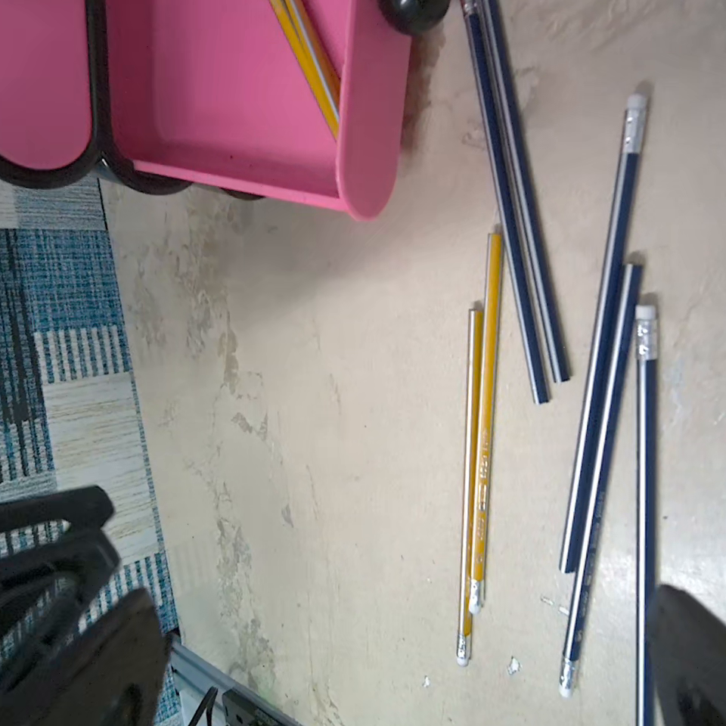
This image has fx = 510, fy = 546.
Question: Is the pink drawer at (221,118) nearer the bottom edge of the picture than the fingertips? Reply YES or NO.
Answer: NO.

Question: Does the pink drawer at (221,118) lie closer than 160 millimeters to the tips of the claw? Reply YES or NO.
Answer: NO.

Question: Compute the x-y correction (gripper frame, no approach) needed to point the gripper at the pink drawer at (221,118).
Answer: Left 111 millimeters and up 59 millimeters.

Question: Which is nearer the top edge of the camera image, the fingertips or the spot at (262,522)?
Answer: The spot at (262,522).

